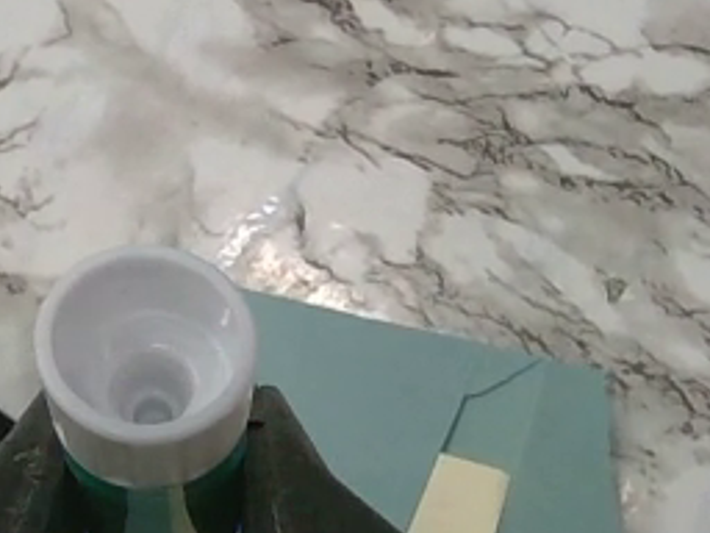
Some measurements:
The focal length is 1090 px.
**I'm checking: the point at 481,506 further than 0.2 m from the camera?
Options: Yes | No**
Yes

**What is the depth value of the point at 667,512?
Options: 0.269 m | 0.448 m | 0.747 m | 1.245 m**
0.269 m

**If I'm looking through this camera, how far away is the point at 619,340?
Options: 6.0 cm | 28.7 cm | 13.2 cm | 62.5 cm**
28.7 cm

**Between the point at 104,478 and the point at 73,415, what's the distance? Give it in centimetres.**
1.2 cm

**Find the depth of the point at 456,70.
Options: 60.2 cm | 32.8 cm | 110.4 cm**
32.8 cm

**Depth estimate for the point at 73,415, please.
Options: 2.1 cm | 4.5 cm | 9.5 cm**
9.5 cm

